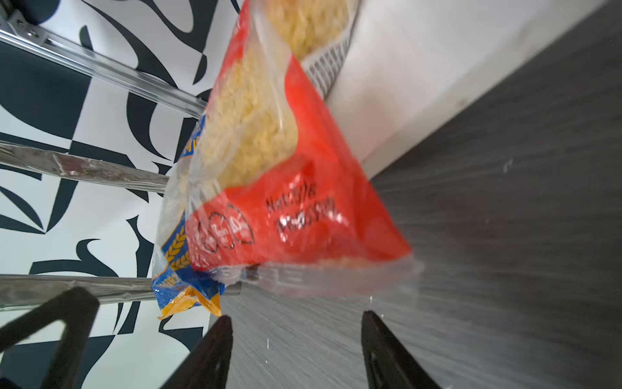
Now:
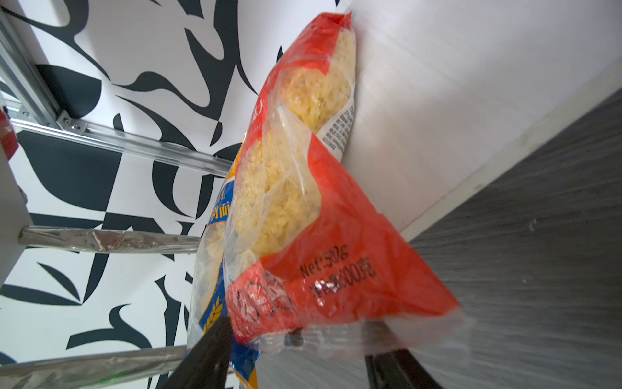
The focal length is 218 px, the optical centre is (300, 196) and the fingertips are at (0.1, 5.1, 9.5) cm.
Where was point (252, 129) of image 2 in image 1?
[231, 48]
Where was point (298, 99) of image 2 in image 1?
[282, 11]
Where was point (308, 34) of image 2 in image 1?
out of view
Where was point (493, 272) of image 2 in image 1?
[458, 213]
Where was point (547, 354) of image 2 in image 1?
[493, 288]
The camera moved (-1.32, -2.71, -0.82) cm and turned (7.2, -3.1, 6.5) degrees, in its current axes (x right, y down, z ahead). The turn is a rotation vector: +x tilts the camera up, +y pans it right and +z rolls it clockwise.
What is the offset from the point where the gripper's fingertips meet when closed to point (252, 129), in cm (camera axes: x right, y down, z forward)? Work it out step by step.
Same point in image 1: (231, 48)
Lens distortion: small, but non-square pixels can throw off triangulation
Depth by eye ~ 16.7 cm
Right of the camera ~ -3.7 cm
Down from the camera ~ -4.8 cm
From the fingertips = (right, down, depth) - fingertips = (-3.7, -4.8, 16.7) - (0.1, 5.1, 9.5) = (-3.8, -9.9, 7.2) cm
Is that point where the fingertips would close? no
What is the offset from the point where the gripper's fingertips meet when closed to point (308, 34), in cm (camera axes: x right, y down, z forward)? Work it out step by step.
Same point in image 1: out of view, so can't triangulate
Depth by eye ~ 15.1 cm
Right of the camera ~ 0.5 cm
Down from the camera ~ -10.5 cm
From the fingertips = (right, down, depth) - fingertips = (0.5, -10.5, 15.1) - (0.1, 5.1, 9.5) = (0.4, -15.6, 5.6) cm
Is that point where the fingertips would close? no
